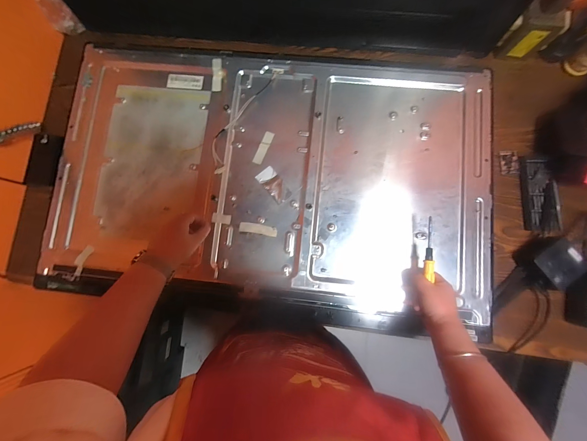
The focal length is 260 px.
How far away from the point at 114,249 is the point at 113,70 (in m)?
0.382

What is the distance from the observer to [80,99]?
554mm

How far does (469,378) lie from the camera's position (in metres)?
0.345

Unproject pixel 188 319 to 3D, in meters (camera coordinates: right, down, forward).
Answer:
(-0.501, 0.474, 1.235)

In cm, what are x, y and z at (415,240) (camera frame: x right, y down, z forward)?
(24.0, 4.0, 50.8)

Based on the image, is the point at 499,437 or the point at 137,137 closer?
the point at 499,437

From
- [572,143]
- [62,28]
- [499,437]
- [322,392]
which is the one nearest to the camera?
[322,392]

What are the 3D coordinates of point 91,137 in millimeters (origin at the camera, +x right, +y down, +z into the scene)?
(-427, -174, 546)

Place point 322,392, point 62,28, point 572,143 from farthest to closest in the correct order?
point 62,28, point 572,143, point 322,392

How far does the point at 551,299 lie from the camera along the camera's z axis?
492 mm

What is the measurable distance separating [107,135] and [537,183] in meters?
0.879

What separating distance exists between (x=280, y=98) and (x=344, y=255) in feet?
1.164

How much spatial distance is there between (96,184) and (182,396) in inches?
20.47

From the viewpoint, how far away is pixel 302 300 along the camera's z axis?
0.519 metres

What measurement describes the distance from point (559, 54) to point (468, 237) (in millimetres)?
421

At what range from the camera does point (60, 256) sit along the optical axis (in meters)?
0.527

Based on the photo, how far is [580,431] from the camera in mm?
1212

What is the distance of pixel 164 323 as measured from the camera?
101.5 centimetres

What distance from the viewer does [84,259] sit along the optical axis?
528 millimetres

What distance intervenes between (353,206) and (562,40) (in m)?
0.523

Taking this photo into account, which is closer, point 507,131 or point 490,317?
point 490,317

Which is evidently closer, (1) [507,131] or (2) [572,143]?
(2) [572,143]

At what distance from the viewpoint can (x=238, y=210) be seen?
0.532m
